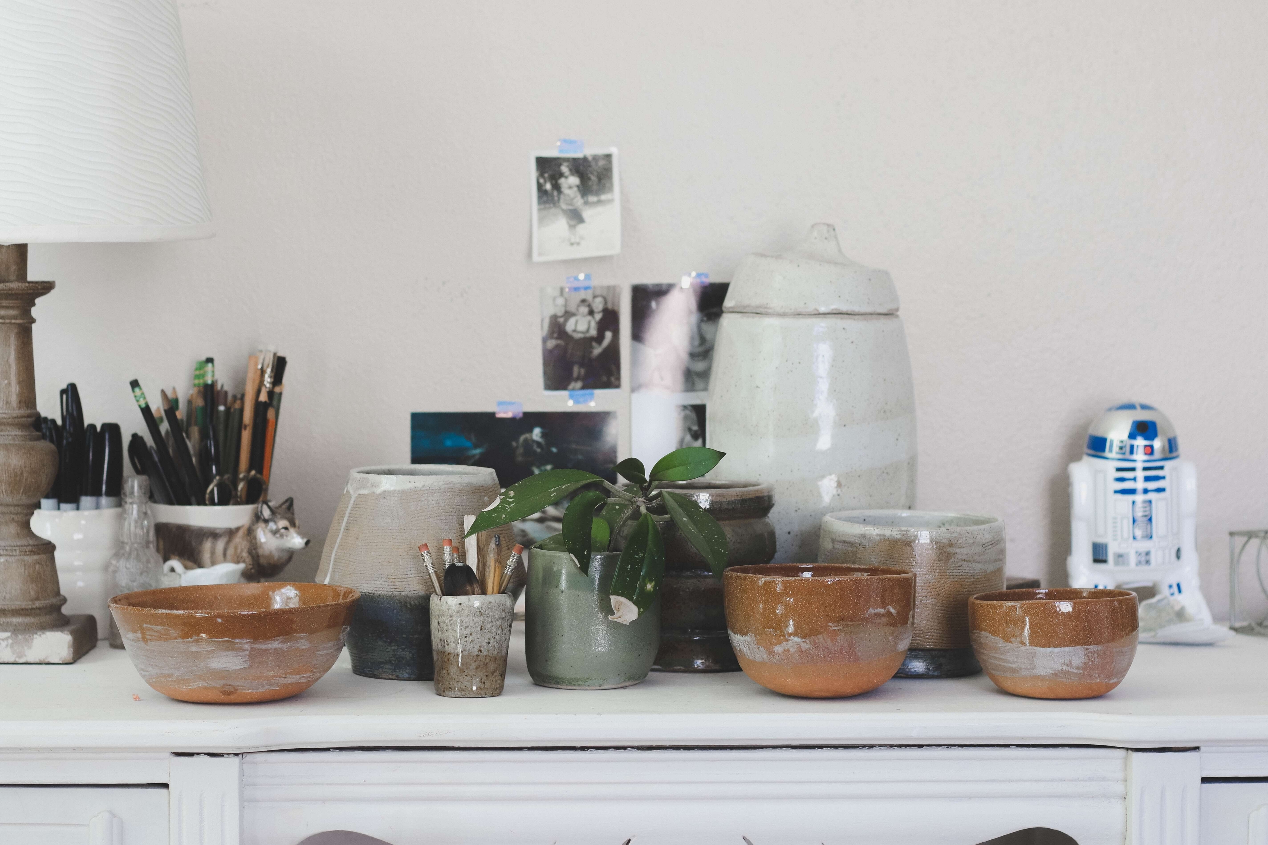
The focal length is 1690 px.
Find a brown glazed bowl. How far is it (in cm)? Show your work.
Location: (235, 639)
Edge pixels: (123, 641), (346, 628)
Apparent span = sqrt((346 - 123)**2 + (641 - 628)**2) = 223 px
Physical span ~ 13.3 cm
Depth = focal length * physical span / apparent span = 1690 * 13.3 / 223 = 100.8 cm
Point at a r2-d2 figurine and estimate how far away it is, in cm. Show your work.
Location: (1140, 521)
Edge pixels: (1109, 409), (1171, 640)
Apparent span = sqrt((1171 - 1109)**2 + (640 - 409)**2) = 239 px
Physical span ~ 17.9 cm
Depth = focal length * physical span / apparent span = 1690 * 17.9 / 239 = 126.6 cm
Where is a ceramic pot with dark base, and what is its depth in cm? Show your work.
Location: (700, 583)
Edge pixels: (680, 669), (738, 482)
Apparent span = sqrt((738 - 680)**2 + (669 - 482)**2) = 196 px
Physical span ~ 13.0 cm
Depth = focal length * physical span / apparent span = 1690 * 13.0 / 196 = 112.1 cm
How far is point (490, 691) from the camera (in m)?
1.043
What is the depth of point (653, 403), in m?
1.312
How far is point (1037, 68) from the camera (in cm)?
131.0
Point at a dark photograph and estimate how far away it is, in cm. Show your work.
Location: (519, 449)
Edge pixels: (410, 438), (615, 459)
Apparent span = sqrt((615 - 410)**2 + (459 - 438)**2) = 206 px
Physical span ~ 16.0 cm
Depth = focal length * physical span / apparent span = 1690 * 16.0 / 206 = 131.3 cm
